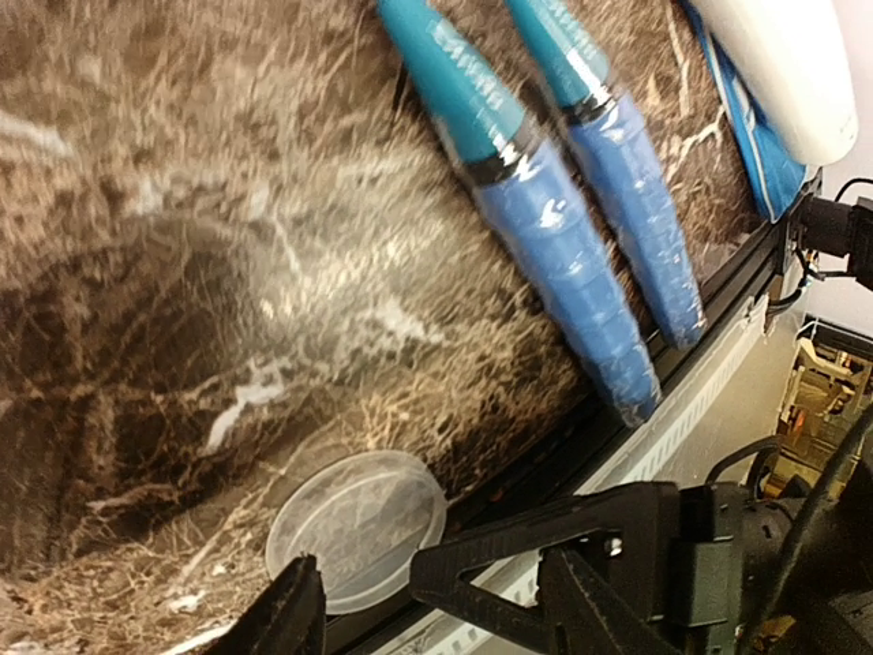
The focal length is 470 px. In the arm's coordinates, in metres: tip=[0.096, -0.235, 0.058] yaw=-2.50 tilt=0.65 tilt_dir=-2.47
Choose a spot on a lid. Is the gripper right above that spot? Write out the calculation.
Lid: pixel (374, 508)
Going straight down, the gripper lands at: (327, 463)
Error right in the image: about 0.013 m
Error up in the image: about -0.026 m
Image right, in the arm's axes = (cos(yaw), sin(yaw)) = (cos(-2.50), sin(-2.50)) = (-0.801, -0.598)
Image up, in the arm's axes = (-sin(yaw), cos(yaw)) = (0.598, -0.801)
Move = error right * image right + error up * image up = 0.013 * (-0.801, -0.598) + (-0.026) * (0.598, -0.801) = (-0.026, 0.013) m
Target = tip + move = (0.096, -0.235) + (-0.026, 0.013) = (0.070, -0.222) m
Distance to move = sqrt((-0.026)^2 + 0.013^2) = 0.029 m
Lined up (within 0.02 m)? 0.029 >= 0.02, so no
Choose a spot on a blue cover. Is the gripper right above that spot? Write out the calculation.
Blue cover: pixel (778, 176)
Going straight down, the gripper lands at: (327, 463)
Error right in the image: about 0.345 m
Error up in the image: about 0.079 m
Image right, in the arm's axes = (cos(yaw), sin(yaw)) = (cos(-2.50), sin(-2.50)) = (-0.801, -0.598)
Image up, in the arm's axes = (-sin(yaw), cos(yaw)) = (0.598, -0.801)
Move = error right * image right + error up * image up = 0.345 * (-0.801, -0.598) + 0.079 * (0.598, -0.801) = (-0.229, -0.270) m
Target = tip + move = (0.096, -0.235) + (-0.229, -0.270) = (-0.133, -0.505) m
Distance to move = sqrt((-0.229)^2 + (-0.270)^2) = 0.354 m
Lined up (within 0.02 m)? 0.354 >= 0.02, so no
